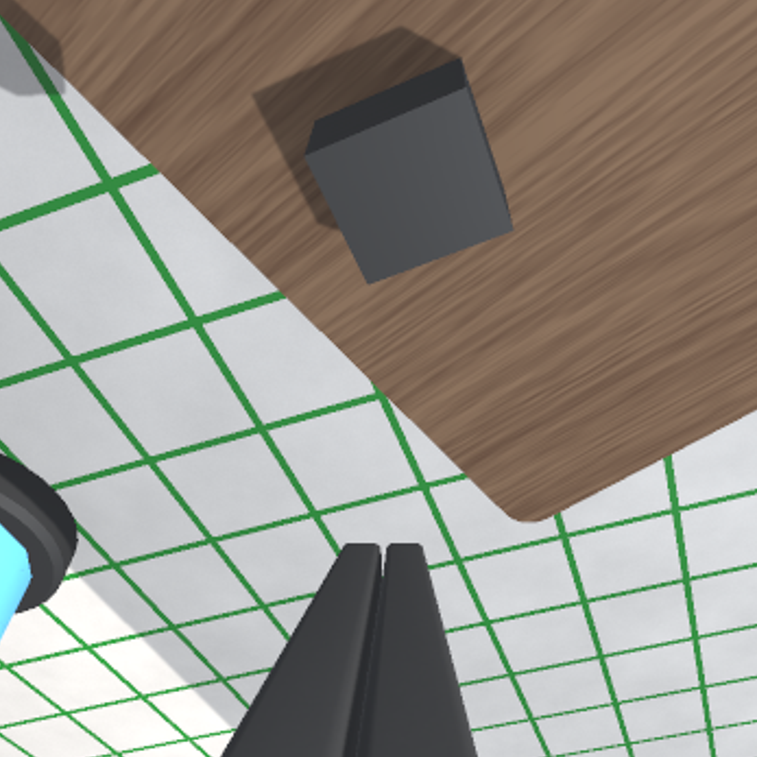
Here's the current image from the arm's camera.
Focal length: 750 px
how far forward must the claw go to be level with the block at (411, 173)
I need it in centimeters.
10.9 cm

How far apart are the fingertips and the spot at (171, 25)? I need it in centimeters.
16.6 cm

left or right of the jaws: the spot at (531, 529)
Right

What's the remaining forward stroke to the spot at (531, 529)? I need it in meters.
0.185 m

